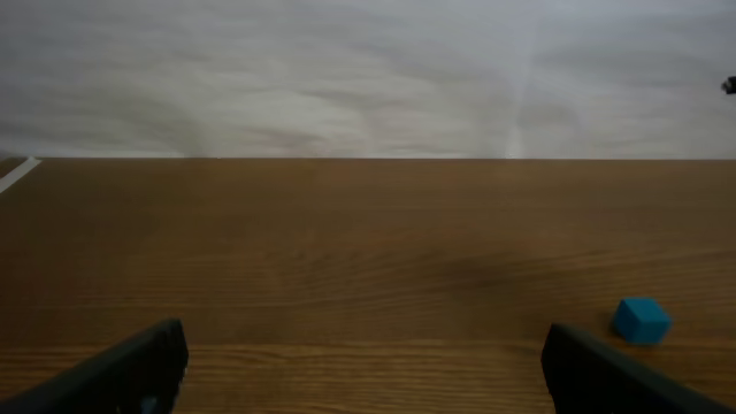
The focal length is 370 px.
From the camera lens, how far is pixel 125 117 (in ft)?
1.96

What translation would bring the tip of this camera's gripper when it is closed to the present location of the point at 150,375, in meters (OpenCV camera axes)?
(-0.048, 0.003, -0.011)

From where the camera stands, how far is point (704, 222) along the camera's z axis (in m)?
0.47

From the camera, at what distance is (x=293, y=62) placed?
0.56 metres

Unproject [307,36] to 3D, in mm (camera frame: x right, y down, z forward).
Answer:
(-76, -250, 542)

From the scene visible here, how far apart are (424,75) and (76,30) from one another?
0.51 m

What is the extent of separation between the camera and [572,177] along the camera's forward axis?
583 millimetres

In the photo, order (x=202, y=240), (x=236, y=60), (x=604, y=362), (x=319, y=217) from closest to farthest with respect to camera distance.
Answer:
(x=604, y=362), (x=202, y=240), (x=319, y=217), (x=236, y=60)

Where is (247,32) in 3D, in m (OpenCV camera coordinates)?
(-0.162, -0.253, 0.537)

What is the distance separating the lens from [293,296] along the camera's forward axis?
0.35 m

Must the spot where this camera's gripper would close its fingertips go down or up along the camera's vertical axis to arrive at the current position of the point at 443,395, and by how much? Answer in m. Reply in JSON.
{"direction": "down", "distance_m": 0.100}

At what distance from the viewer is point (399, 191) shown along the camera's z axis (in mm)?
539

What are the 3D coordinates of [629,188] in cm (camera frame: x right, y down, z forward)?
(40.4, -3.0, 55.3)

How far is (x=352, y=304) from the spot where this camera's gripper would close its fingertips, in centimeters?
25.6

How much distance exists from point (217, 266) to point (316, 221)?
0.425ft

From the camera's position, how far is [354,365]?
0.954 feet

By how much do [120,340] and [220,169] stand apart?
0.34 meters

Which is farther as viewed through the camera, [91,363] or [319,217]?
[319,217]

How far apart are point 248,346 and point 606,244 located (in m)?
0.40

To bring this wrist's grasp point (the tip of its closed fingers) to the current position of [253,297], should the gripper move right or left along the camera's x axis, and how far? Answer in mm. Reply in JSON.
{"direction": "left", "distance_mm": 101}

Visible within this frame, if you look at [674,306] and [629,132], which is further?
[629,132]

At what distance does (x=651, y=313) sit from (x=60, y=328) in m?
0.50

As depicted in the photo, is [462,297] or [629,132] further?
[629,132]

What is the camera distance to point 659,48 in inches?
21.91

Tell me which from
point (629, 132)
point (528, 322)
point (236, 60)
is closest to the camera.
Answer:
point (528, 322)

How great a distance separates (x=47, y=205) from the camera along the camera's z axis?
19.34 inches

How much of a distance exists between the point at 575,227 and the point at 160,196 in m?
0.55
